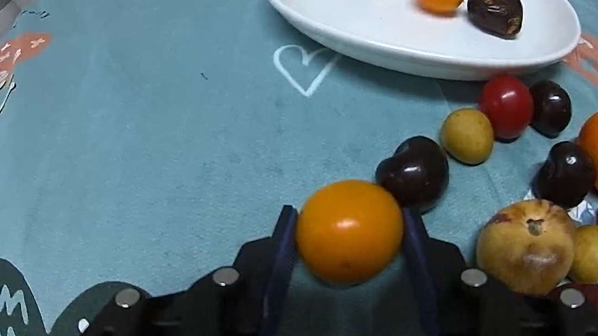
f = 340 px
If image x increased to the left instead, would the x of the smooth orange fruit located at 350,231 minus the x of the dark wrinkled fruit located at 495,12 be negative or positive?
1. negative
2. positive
2
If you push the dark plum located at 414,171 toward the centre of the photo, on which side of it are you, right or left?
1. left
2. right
2
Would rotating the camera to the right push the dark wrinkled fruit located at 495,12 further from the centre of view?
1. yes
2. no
2
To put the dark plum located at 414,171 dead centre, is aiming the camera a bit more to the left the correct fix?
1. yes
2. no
2
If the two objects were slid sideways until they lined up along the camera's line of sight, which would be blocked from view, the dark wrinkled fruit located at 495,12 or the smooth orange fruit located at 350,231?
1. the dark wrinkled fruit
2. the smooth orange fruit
1
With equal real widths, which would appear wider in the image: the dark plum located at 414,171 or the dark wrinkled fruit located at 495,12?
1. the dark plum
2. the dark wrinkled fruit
1
